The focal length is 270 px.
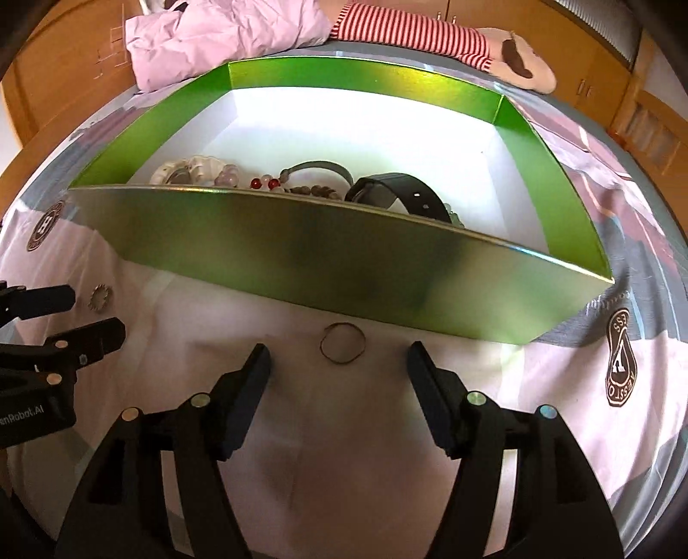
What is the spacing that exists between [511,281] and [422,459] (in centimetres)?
8.4

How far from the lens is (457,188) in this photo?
18.6 centimetres

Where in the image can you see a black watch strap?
[399, 193]

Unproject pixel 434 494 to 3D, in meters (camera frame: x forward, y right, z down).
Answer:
(0.084, 0.043, 0.096)

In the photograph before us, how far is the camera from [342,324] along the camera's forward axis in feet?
0.415

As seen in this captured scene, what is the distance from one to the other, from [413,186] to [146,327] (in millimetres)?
156

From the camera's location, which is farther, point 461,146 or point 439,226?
point 461,146

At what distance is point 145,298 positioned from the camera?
0.128 meters

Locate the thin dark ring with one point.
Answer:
[342, 342]

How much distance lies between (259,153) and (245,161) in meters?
0.014

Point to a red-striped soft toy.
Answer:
(412, 34)

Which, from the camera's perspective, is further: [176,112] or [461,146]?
[461,146]

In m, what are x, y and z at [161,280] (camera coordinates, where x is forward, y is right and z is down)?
(0.134, -0.108, 0.000)

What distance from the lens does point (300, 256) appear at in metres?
0.094

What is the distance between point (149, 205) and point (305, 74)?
198 mm

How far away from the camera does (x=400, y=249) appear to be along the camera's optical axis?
0.258ft

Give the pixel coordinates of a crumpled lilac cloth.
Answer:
(224,34)

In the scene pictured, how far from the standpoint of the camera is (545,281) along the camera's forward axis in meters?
0.073

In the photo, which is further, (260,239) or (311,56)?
(311,56)

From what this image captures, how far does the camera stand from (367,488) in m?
0.087

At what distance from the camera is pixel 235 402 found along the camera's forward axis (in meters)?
0.074
